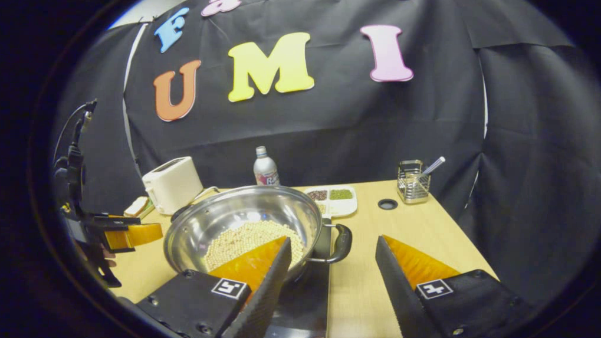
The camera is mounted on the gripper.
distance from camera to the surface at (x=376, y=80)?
The surface at (x=376, y=80) is at a depth of 59.6 cm.

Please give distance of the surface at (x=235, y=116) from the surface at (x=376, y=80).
A string stretched from the surface at (x=235, y=116) to the surface at (x=376, y=80) would measure 58.8 cm.

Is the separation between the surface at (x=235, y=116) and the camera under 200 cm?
Yes.

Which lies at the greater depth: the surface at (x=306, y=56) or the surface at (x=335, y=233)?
Seen from the camera, of the surface at (x=306, y=56) and the surface at (x=335, y=233) the further one is the surface at (x=306, y=56).

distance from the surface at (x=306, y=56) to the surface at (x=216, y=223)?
The real-world distance between the surface at (x=306, y=56) and the surface at (x=216, y=223) is approximately 70.7 cm.

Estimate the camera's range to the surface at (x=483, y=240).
The surface at (x=483, y=240) has a depth from the camera of 48.7 cm.

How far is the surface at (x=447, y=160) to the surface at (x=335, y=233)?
The surface at (x=447, y=160) and the surface at (x=335, y=233) are 62.4 cm apart.

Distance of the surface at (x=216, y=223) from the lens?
The distance from the camera to the surface at (x=216, y=223) comes out to 35.2 cm.

